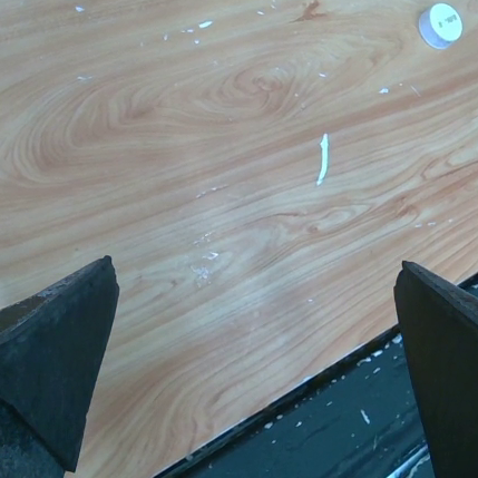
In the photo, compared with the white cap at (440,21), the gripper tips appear lower.
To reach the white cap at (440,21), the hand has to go right.
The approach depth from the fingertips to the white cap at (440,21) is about 24.0 cm.
